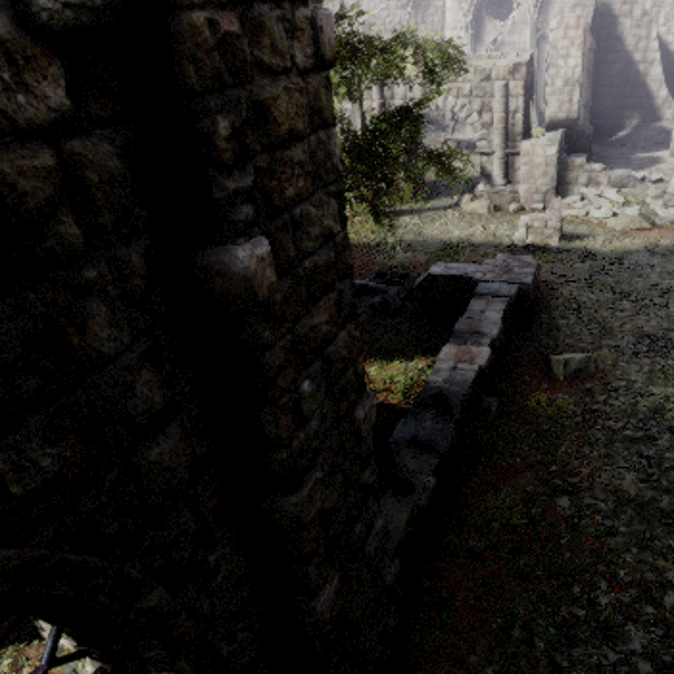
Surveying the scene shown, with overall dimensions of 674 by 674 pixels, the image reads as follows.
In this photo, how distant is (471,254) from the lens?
735 inches

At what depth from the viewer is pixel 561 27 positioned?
2326 cm

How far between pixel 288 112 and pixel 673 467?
818 centimetres

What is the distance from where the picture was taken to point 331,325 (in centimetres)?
424

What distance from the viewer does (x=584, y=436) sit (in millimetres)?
9684

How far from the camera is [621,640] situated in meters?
6.33

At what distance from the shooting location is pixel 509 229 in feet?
67.0

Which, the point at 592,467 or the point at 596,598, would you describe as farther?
the point at 592,467

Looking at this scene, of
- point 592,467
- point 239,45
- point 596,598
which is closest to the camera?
point 239,45

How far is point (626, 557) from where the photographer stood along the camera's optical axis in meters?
7.32

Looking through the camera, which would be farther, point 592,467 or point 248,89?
point 592,467

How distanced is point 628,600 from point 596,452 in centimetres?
297

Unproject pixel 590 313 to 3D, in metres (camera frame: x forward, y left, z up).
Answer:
(13.61, -5.91, 0.51)

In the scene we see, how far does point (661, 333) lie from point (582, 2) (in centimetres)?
2051

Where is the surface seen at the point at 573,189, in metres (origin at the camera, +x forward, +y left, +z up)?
(21.53, -8.60, 5.29)

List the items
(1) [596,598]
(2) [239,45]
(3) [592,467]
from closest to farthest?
(2) [239,45] → (1) [596,598] → (3) [592,467]

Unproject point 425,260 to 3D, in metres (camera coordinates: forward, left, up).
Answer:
(18.66, -2.79, 2.29)

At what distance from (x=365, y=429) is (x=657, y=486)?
5.94m

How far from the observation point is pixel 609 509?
8142 mm

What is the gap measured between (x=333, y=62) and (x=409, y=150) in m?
7.13

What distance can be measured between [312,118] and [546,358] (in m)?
9.52

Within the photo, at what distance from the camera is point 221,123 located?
3005 mm
